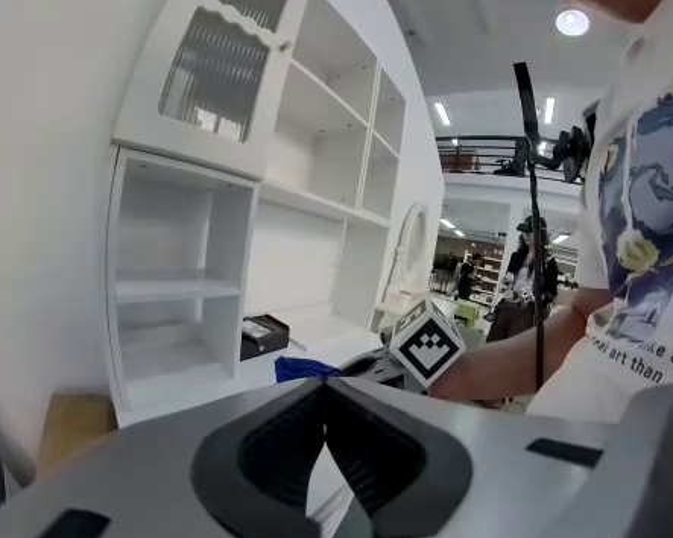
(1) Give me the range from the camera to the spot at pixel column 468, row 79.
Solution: Estimated at 312.1 centimeters.
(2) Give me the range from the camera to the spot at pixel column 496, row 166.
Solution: Estimated at 342.2 centimeters.
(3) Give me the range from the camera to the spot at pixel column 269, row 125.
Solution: Estimated at 43.5 centimeters.
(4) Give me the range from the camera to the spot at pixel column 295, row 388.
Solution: Estimated at 9.4 centimeters.
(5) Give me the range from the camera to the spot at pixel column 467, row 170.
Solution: Estimated at 365.7 centimeters.
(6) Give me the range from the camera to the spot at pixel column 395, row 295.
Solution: Estimated at 166.3 centimeters.
